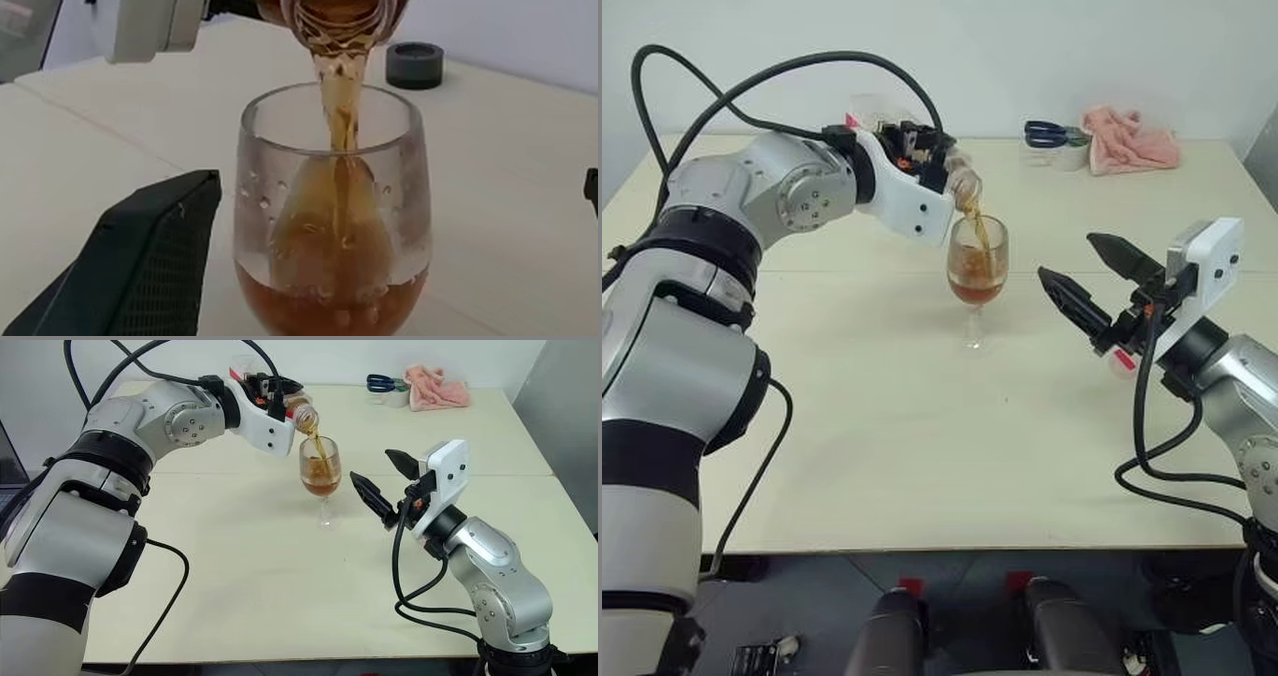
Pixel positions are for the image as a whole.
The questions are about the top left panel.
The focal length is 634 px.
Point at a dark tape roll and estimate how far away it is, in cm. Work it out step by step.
Pixel: (413, 65)
Opposite edges: (386, 66), (441, 66)
Span in the image = 441 - 386 = 55 px
Physical span: about 6.1 cm
Distance = focal length * physical span / span in the image = 634 * 6.1 / 55 = 70.3 cm
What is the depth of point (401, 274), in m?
0.22
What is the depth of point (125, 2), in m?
0.18
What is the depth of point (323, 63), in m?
0.22
